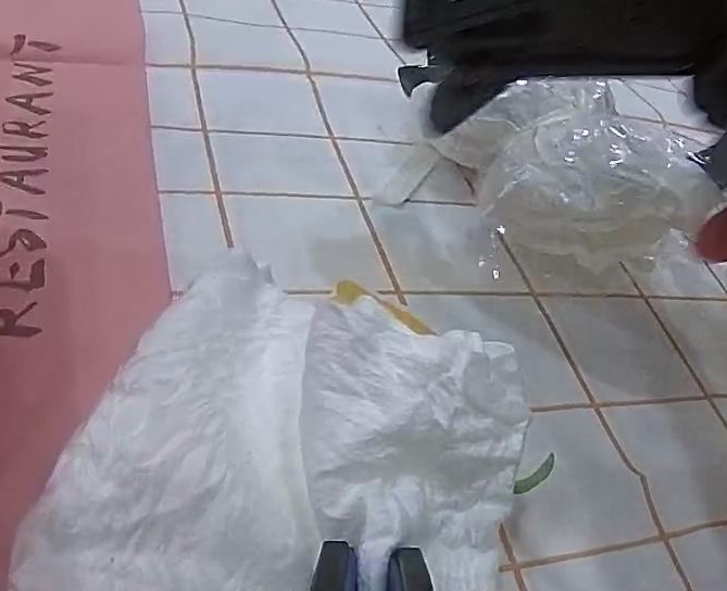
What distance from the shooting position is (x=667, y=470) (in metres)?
0.212

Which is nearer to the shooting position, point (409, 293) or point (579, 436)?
point (579, 436)

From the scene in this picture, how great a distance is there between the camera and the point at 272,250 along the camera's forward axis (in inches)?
9.43

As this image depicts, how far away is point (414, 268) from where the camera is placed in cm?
25.0

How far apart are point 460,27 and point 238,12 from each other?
0.176m

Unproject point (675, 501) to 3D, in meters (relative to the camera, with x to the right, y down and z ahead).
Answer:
(0.085, 0.055, 0.204)

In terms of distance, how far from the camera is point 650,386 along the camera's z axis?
0.237 metres

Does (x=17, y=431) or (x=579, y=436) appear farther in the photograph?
(x=579, y=436)

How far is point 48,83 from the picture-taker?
277 millimetres

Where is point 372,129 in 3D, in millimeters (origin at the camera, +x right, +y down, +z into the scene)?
(3, -64, 309)

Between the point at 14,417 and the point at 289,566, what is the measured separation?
82 mm

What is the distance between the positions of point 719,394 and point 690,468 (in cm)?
4.0

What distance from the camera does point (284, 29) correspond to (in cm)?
35.7

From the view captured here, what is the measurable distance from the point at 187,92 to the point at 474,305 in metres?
0.137

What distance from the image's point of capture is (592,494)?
19.9cm

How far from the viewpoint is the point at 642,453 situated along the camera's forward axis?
0.215 m

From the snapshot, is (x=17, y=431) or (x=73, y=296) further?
(x=73, y=296)

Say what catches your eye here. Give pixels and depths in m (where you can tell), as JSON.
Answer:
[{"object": "crumpled white plastic bag", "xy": [288, 434]}, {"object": "desk", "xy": [647, 413], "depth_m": 0.228}, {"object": "cloth", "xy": [267, 87], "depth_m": 0.313}]
